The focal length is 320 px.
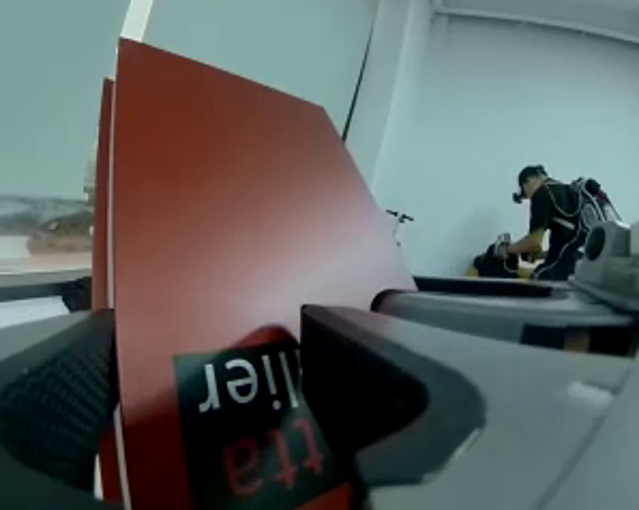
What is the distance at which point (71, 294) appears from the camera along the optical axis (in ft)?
2.584

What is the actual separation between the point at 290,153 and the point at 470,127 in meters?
3.504

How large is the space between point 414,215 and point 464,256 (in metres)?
0.623

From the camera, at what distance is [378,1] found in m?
1.926

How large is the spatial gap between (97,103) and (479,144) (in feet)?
10.989

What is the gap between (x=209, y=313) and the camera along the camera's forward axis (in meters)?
0.099

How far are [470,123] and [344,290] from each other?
352.7 centimetres

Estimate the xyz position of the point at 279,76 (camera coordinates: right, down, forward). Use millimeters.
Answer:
(-134, -735, 1210)

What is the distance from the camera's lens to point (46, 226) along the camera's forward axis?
76.3 cm

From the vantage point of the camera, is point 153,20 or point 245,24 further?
point 245,24

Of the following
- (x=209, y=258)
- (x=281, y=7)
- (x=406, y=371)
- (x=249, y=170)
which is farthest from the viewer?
(x=281, y=7)

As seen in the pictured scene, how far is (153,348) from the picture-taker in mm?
84

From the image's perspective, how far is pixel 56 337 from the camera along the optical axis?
0.058 meters

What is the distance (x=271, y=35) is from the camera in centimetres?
104.8

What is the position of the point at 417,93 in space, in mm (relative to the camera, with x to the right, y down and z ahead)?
(963, -1403, 2796)

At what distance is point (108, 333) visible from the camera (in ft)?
0.243

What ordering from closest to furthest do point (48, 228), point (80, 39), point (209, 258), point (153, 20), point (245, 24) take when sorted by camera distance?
point (209, 258) < point (80, 39) < point (153, 20) < point (48, 228) < point (245, 24)

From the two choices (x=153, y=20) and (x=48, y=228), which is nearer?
(x=153, y=20)

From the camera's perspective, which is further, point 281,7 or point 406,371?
point 281,7

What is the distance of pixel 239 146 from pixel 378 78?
2.312 meters

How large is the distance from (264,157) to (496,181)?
352.5 centimetres

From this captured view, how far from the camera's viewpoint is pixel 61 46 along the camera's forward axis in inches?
17.32

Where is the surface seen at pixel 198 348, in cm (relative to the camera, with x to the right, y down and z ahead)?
(-3.4, 2.9, 9.4)
